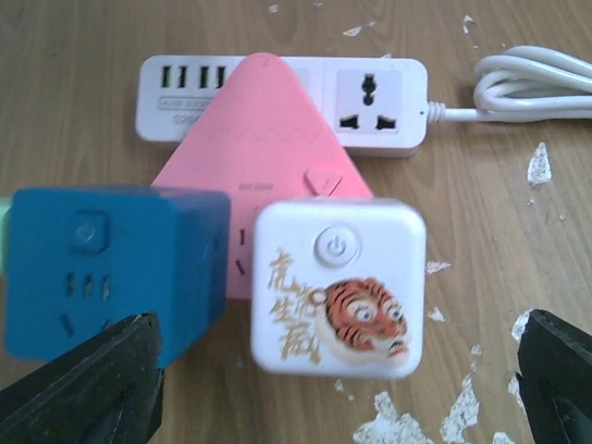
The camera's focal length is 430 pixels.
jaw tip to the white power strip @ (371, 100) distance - 6.1 in
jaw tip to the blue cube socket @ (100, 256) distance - 3.6 in
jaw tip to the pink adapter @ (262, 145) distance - 4.8 in
